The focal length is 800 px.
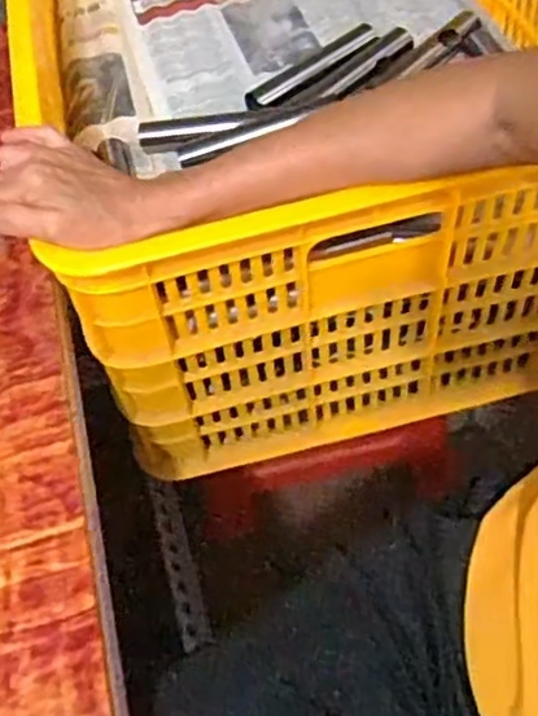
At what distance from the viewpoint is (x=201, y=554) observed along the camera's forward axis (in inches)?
42.16

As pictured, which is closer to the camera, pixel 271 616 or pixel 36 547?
pixel 36 547

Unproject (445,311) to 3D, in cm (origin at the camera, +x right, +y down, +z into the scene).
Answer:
(12.9, -3.9, 61.1)

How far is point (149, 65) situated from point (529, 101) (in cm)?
45.4

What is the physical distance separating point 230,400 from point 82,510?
0.191 meters

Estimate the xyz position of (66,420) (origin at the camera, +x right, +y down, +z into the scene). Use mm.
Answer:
(-127, 36, 500)

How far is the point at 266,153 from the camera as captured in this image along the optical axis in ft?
1.506

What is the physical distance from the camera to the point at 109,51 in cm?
76.1

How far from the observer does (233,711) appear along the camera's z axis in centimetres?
97.0

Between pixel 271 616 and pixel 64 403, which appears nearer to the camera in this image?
pixel 64 403

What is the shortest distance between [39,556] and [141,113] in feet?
1.395

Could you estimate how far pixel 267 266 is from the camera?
1.717 ft

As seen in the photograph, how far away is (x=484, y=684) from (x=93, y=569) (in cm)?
21.2

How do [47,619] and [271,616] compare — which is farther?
[271,616]

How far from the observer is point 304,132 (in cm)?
45.4

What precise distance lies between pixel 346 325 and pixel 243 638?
1.795ft

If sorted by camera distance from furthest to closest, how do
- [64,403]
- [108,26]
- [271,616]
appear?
[271,616], [108,26], [64,403]

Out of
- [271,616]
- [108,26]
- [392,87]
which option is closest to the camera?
[392,87]

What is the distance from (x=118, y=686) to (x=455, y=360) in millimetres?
377

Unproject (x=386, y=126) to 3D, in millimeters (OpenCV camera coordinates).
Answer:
(65, -131, 439)

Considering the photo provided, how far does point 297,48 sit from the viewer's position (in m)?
0.735

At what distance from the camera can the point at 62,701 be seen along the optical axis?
422 mm

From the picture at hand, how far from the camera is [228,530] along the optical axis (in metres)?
1.120
